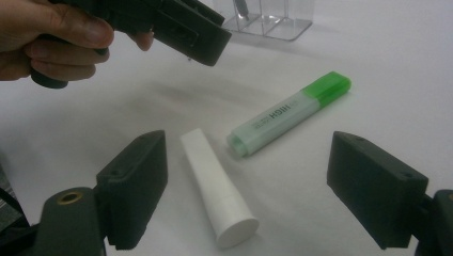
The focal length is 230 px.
the green highlighter span across (centimetres) = 2
farther from viewpoint the white tube vs the green highlighter = green highlighter
distance the green highlighter near (289,113) to the white tube near (217,187) (centimetres) = 9
